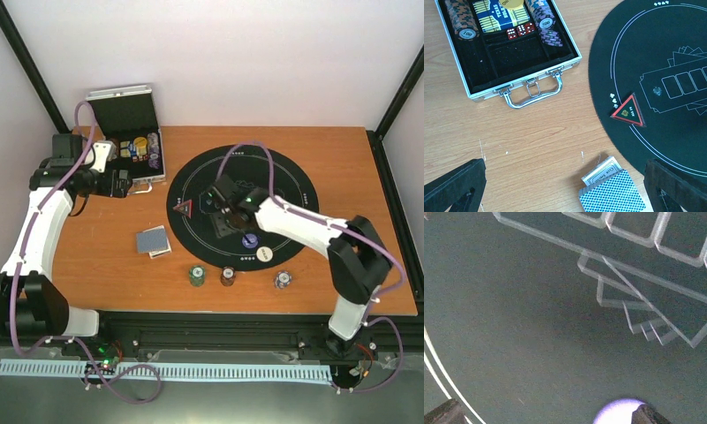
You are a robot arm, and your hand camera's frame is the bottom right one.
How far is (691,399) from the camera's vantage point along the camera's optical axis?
0.182m

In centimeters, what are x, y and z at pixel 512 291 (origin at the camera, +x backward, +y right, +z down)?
(-17.5, -3.6, -1.8)

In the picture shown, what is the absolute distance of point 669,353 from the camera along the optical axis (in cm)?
18.2

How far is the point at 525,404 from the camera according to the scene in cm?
17.4

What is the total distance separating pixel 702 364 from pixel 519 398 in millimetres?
125

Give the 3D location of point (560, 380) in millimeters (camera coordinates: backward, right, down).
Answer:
(-176, -4, 41)

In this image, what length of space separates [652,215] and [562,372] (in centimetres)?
12.2

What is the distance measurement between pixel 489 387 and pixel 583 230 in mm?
122

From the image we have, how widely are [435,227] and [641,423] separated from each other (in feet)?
0.560

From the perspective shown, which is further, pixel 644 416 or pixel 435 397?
pixel 435 397

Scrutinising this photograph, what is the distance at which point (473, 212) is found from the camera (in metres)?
0.175

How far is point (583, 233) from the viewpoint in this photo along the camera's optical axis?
180 millimetres

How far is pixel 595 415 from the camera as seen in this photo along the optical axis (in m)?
0.177

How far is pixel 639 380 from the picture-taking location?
0.590 ft

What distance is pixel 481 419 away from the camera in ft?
0.563

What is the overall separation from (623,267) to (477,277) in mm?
98

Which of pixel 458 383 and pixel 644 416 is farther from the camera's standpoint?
pixel 458 383

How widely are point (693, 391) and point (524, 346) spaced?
0.118 meters

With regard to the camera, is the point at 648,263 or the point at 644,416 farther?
the point at 648,263

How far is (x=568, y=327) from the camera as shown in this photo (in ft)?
0.582

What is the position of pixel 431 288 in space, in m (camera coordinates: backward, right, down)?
(-0.171, -0.090, -0.020)
